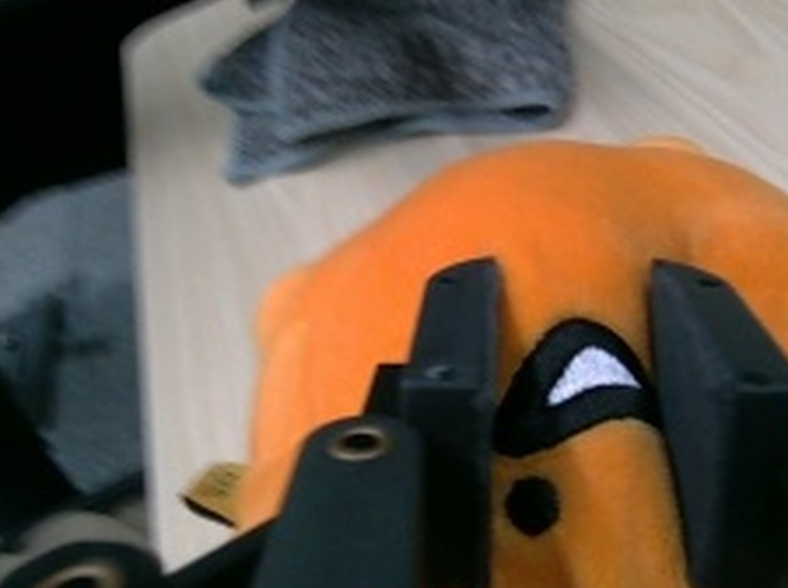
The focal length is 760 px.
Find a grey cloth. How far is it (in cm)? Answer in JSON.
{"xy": [411, 47], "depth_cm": 30.0}
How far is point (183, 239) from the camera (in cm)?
30.8
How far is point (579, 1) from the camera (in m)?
0.35
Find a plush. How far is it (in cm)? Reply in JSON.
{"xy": [572, 208], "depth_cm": 9.7}
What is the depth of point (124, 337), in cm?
128.9
